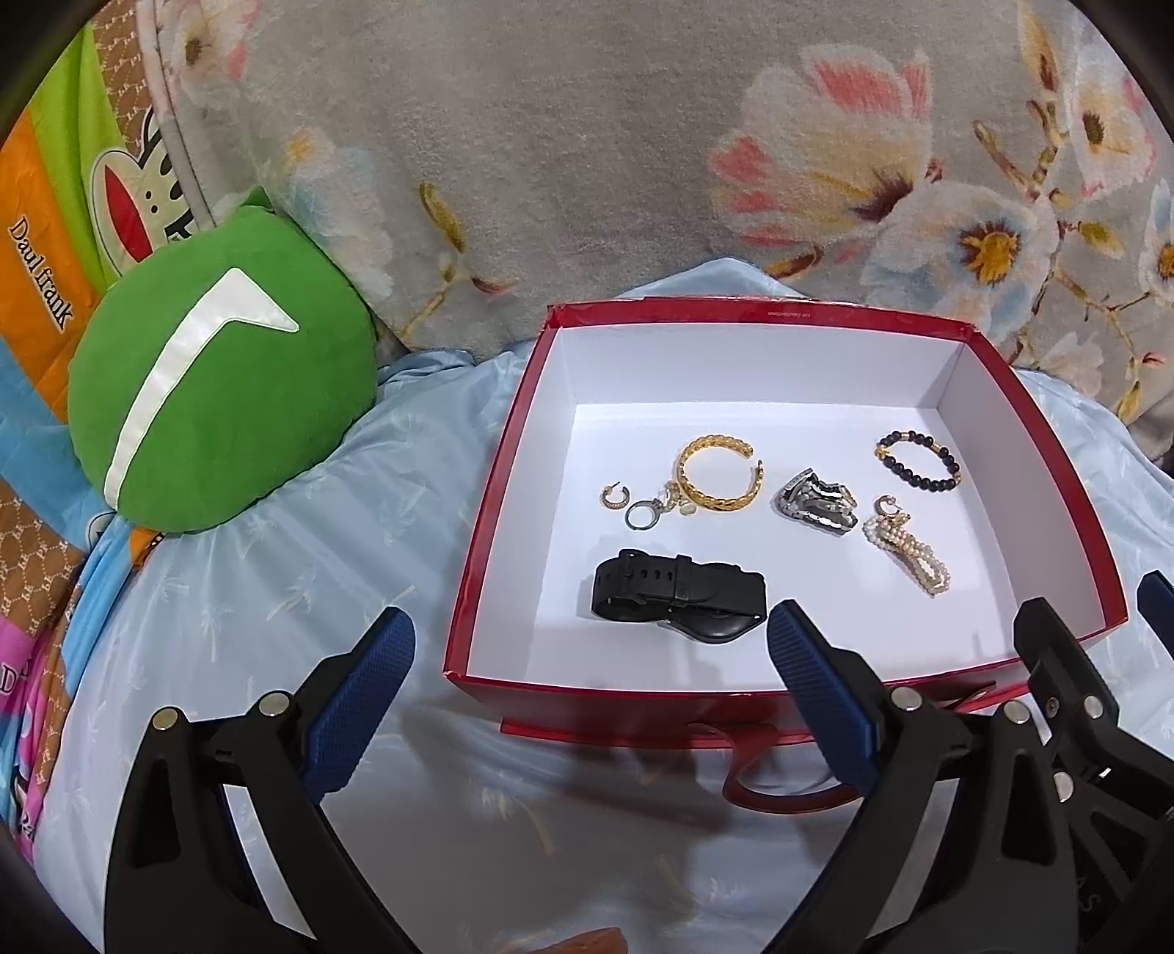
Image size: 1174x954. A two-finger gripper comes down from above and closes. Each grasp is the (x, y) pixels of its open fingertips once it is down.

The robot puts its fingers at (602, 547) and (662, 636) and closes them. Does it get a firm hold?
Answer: No

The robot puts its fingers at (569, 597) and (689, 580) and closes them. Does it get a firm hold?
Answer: No

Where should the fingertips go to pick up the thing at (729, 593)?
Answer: [[646, 649], [696, 547]]

